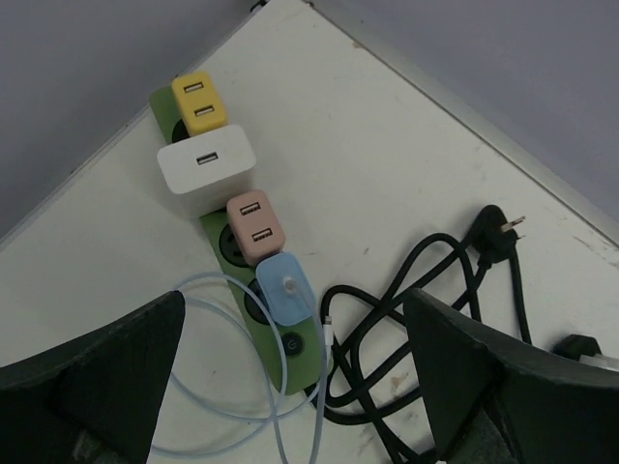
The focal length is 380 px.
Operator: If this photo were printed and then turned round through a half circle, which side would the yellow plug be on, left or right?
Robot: right
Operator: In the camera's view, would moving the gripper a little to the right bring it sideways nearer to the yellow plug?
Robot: no
